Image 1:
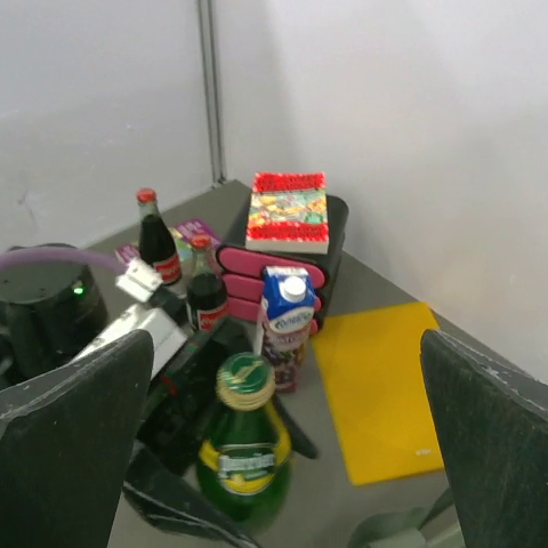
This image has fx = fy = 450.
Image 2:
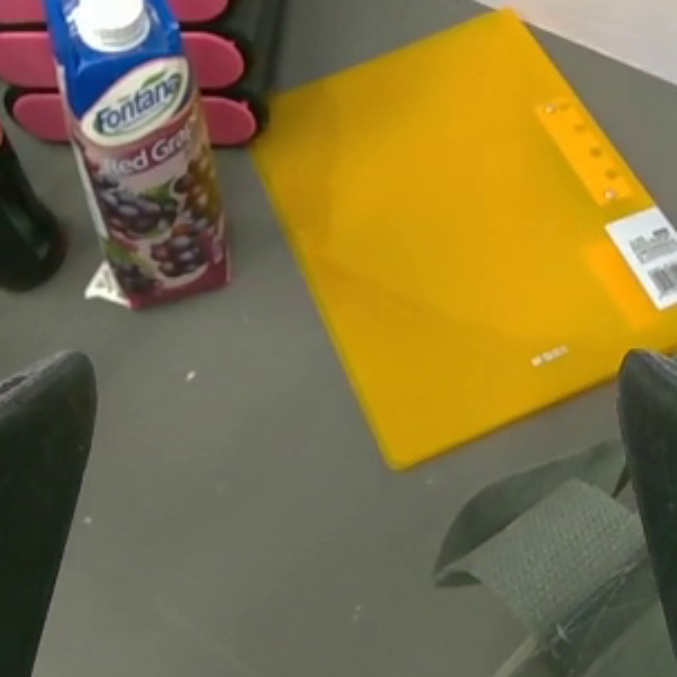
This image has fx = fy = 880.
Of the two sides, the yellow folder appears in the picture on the right.
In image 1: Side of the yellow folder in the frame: right.
